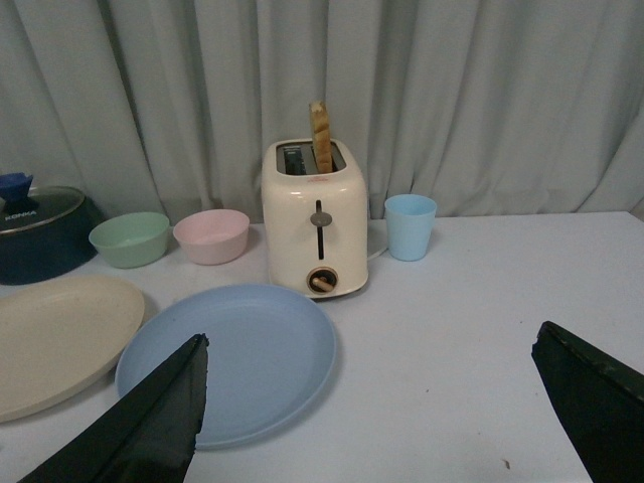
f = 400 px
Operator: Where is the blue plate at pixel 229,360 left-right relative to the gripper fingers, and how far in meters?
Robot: Left: 0.111 metres.
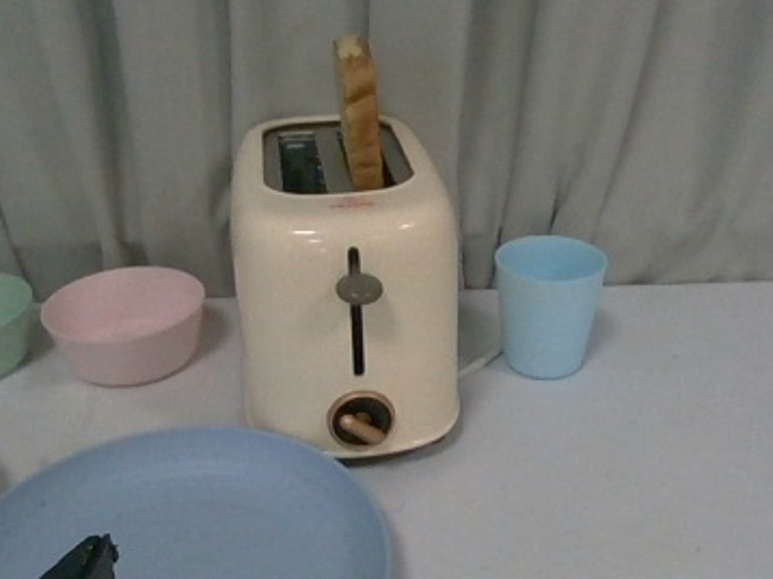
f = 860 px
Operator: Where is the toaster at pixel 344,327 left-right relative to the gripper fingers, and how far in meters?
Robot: Left: 0.019 metres.
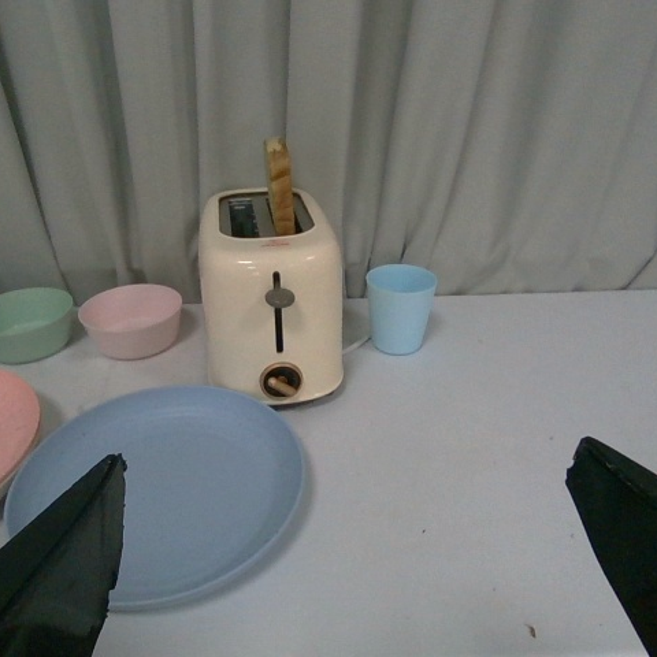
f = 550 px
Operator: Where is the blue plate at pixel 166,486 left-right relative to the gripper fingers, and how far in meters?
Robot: Left: 0.103 metres.
